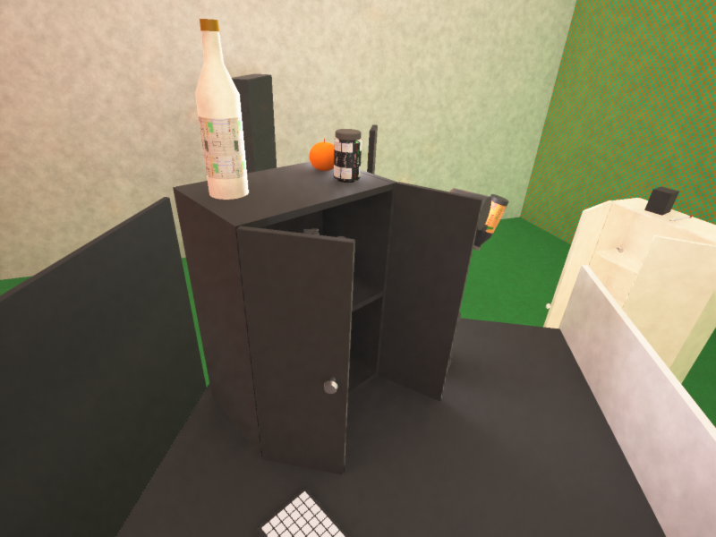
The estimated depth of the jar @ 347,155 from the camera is 87.5cm.
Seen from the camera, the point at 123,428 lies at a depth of 129.6cm.
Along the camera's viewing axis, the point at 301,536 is 80.2cm out.
